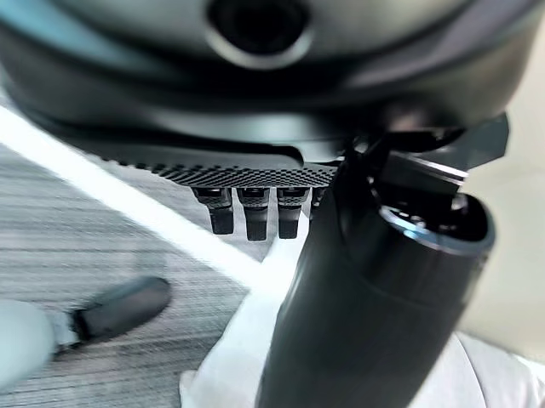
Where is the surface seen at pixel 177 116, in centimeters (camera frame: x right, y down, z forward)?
(-2.4, -2.2, 5.7)

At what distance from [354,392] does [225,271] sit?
53.6cm

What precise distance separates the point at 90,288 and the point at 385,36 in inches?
24.49

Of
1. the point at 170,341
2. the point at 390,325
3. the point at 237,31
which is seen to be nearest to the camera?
the point at 237,31

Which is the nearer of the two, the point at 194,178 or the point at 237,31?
the point at 237,31

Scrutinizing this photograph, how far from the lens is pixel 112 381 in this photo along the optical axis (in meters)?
0.46

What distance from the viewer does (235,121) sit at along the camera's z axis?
0.06 m

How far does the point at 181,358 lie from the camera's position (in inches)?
19.78

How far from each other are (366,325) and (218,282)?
54.5cm

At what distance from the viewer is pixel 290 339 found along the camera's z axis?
88 mm

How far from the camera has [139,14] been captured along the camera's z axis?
43 mm

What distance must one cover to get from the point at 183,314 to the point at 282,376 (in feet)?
1.68

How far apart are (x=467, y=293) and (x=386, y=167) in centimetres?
3.6

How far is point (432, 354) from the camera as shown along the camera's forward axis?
0.07 metres

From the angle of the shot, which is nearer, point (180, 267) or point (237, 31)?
point (237, 31)

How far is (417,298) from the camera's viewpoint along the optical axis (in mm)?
64

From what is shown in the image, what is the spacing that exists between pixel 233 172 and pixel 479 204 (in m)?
0.07

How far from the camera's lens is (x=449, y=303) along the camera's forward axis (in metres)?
0.06

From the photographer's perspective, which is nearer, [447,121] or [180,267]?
[447,121]

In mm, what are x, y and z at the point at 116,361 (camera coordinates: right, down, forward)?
(-306, 269, 469)

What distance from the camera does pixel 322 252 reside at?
0.08 m

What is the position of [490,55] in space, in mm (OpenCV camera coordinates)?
(42, -33, 53)

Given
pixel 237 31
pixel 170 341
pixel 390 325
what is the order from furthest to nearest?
1. pixel 170 341
2. pixel 390 325
3. pixel 237 31
